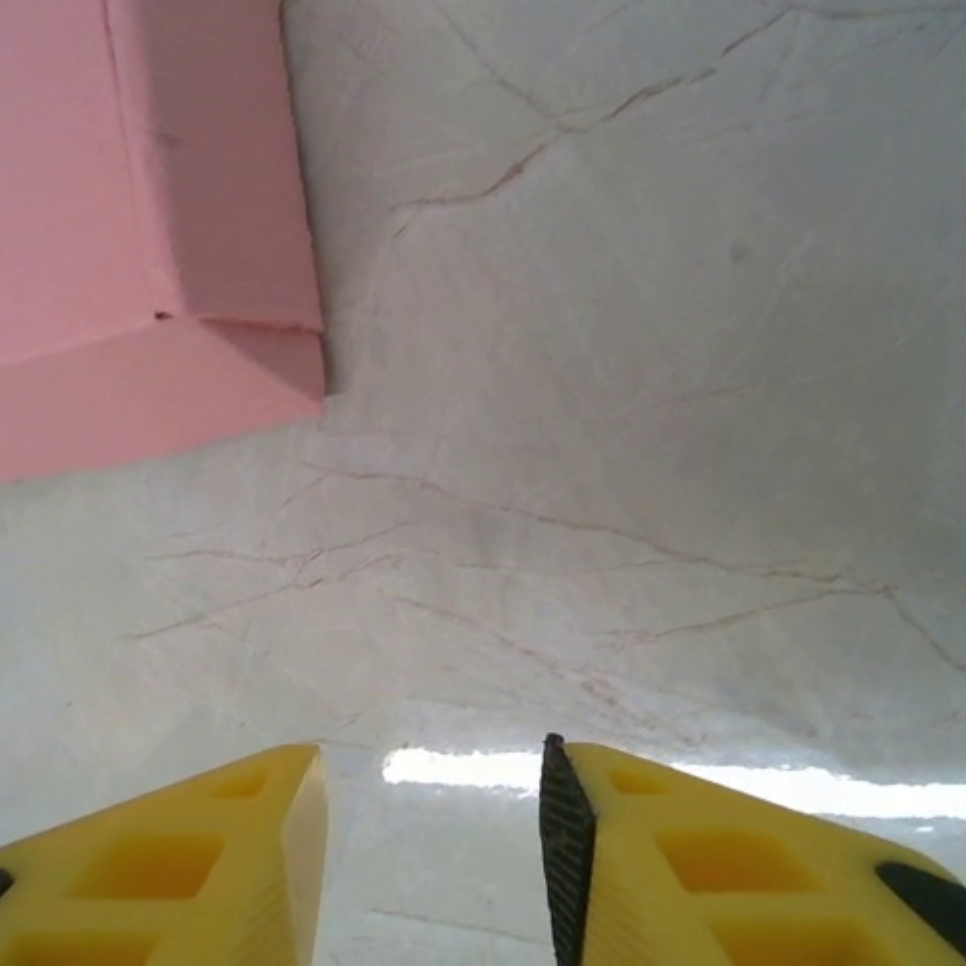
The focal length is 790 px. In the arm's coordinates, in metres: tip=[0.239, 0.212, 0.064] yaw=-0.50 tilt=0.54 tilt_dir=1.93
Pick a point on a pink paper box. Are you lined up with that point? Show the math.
Pink paper box: at (51, 246)
Spot straight below the gripper: (561, 648)
Error right in the image ~ -0.070 m
Error up in the image ~ 0.070 m
Image right, in the arm's axes = (cos(yaw), sin(yaw)) = (cos(-0.50), sin(-0.50)) = (0.878, -0.479)
Image up, in the arm's axes = (-sin(yaw), cos(yaw)) = (0.479, 0.878)
Move = error right * image right + error up * image up = -0.070 * (0.878, -0.479) + 0.070 * (0.479, 0.878) = (-0.028, 0.095) m
Goal = tip + move = (0.239, 0.212) + (-0.028, 0.095) = (0.211, 0.307) m
Distance to move = sqrt((-0.028)**2 + 0.095**2) = 0.099 m
Lined up (within 0.02 m)? 0.099 >= 0.02, so no
